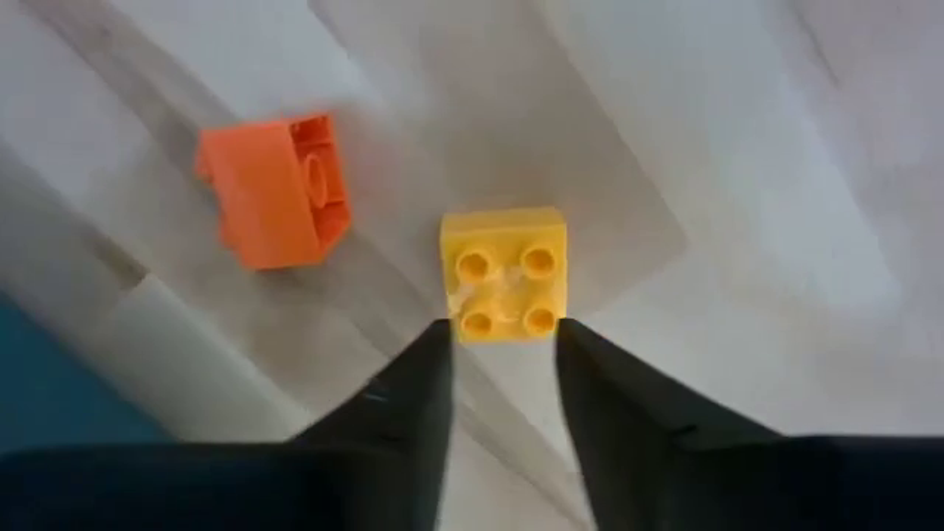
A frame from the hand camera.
(1) Is the orange block at (267, 162) sitting left or right of the fingertips?
Solution: Left
(2) How much do I need to move up or down, in my own frame, to center the gripper on the orange block at (267, 162)?
Solution: 39 mm up
(3) Is the orange block at (267, 162) still farther away than 20 mm along the line the tool tip is pointing?
Solution: No
